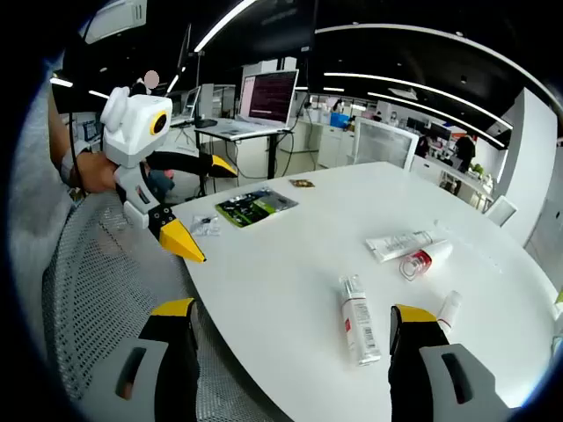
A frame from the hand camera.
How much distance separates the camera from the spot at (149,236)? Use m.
around 0.277 meters
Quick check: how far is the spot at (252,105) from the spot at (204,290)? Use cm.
around 78.0 centimeters
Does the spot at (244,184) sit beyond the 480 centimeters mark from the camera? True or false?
false
